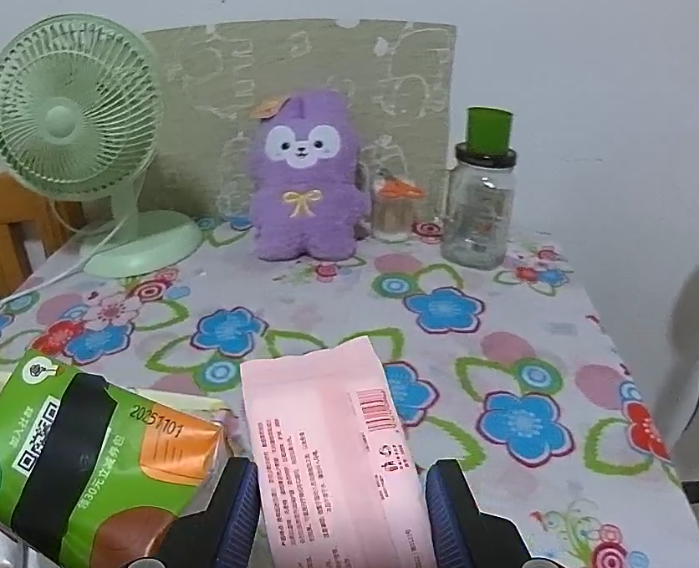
Which would the camera see as farther away: the point at (x=257, y=125) or the point at (x=72, y=298)? That's the point at (x=257, y=125).
Work out how far the point at (x=213, y=38) is from the camera's viewpoint. Somewhere near 62.6 cm.
Estimate how far from the lens the point at (x=369, y=289) is. 56.4 cm from the camera.
the depth at the point at (x=207, y=483)? Roughly 11.9 cm.
